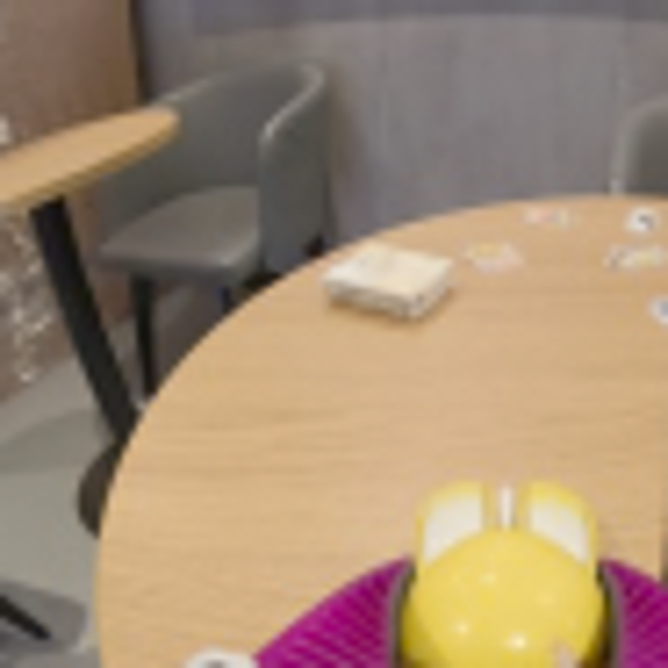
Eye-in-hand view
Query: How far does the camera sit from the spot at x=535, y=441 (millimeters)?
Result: The spot at x=535, y=441 sits about 257 millimeters away.
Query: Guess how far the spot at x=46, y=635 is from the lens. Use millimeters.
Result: 1147 millimeters from the camera.
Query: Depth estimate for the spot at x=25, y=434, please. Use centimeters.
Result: Looks like 179.1 centimeters.
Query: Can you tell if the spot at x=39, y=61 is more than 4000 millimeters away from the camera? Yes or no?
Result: no
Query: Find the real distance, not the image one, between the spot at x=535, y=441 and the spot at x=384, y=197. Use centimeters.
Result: roughly 149.7 centimeters
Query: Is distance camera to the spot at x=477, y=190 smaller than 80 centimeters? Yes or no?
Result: no
